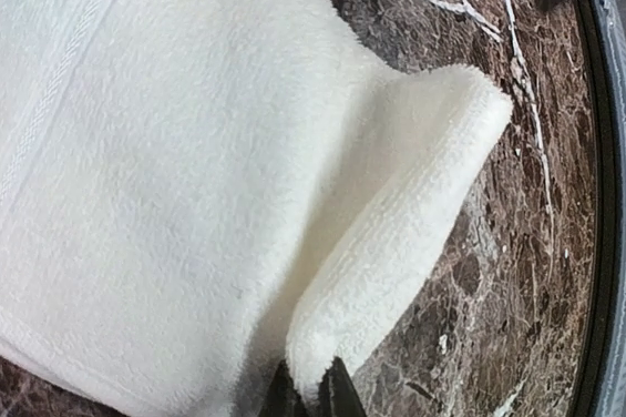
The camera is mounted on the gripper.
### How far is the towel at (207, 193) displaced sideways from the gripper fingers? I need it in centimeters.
left 2.6

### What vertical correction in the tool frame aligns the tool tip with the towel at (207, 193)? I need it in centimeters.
up 4.5

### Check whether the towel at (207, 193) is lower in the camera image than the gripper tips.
no

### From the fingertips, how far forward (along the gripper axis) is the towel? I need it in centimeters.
1.9

